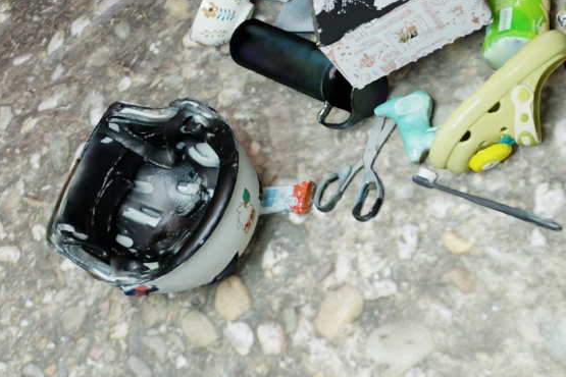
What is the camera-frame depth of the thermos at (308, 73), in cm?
116.9
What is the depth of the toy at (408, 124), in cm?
104.4
